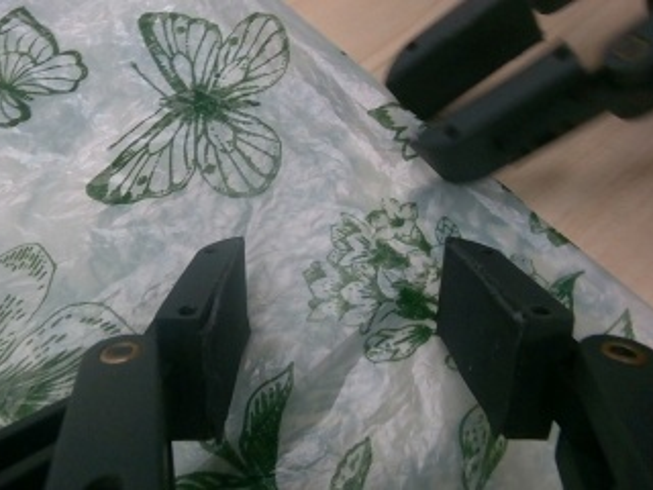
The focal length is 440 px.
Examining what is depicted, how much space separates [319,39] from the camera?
0.505 feet

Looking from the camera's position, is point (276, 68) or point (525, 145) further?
point (276, 68)

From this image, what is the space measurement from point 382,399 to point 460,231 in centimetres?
5.2

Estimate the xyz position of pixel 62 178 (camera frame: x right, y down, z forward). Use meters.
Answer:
(-0.078, -0.020, 0.126)

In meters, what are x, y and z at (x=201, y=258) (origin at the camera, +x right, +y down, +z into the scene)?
(-0.026, 0.003, 0.090)

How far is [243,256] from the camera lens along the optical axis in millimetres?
95

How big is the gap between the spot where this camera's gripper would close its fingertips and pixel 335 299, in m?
0.007

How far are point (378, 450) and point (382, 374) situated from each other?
0.67 inches

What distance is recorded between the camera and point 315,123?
0.454ft

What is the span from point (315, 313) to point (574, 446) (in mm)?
63

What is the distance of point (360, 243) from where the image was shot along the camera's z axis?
12.2 cm

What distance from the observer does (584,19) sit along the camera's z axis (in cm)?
17.0

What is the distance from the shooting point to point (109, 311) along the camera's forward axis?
110mm

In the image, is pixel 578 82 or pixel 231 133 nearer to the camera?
pixel 578 82

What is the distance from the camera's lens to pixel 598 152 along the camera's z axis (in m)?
0.142

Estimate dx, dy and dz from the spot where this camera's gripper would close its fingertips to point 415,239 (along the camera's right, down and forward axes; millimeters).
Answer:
(21, -9, 10)

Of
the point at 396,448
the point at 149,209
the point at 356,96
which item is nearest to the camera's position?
the point at 396,448

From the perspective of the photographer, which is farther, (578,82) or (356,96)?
(356,96)

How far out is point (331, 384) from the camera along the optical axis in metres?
0.106

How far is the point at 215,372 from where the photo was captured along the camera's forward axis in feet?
0.247

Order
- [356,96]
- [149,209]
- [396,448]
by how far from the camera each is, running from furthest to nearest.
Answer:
[356,96] → [149,209] → [396,448]

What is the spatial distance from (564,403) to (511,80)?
0.075 m

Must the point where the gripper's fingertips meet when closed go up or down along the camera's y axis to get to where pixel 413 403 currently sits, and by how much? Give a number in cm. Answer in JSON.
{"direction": "down", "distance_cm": 2.6}

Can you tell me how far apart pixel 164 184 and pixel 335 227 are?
0.170 feet

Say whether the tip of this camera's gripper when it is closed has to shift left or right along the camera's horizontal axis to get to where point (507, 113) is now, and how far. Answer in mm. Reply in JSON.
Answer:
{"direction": "right", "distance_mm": 39}

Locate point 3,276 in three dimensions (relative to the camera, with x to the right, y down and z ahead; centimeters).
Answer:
(-8.6, 0.8, 11.2)

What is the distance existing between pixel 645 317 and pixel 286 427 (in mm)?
97
